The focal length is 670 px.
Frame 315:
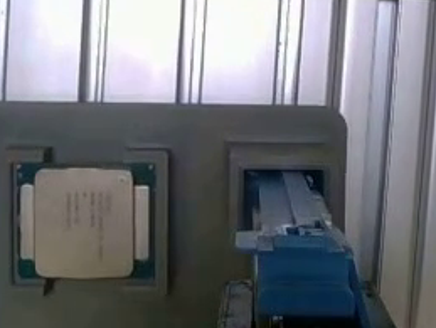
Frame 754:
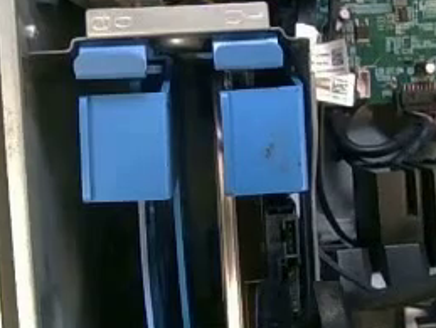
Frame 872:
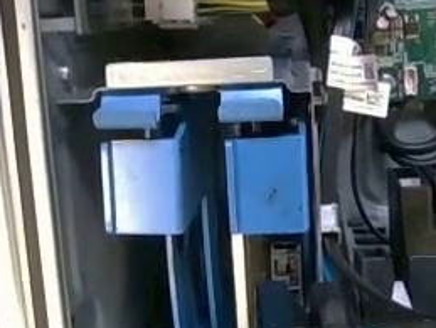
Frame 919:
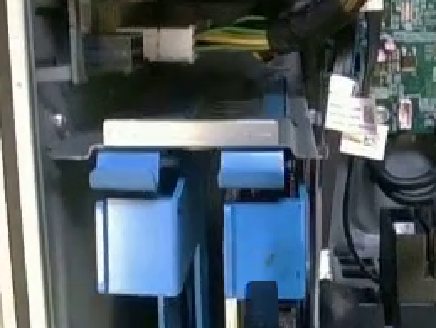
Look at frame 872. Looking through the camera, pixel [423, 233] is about 24.1cm away.
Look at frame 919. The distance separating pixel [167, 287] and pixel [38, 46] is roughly 7.0cm.
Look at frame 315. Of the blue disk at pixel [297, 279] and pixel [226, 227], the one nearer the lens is the blue disk at pixel [297, 279].
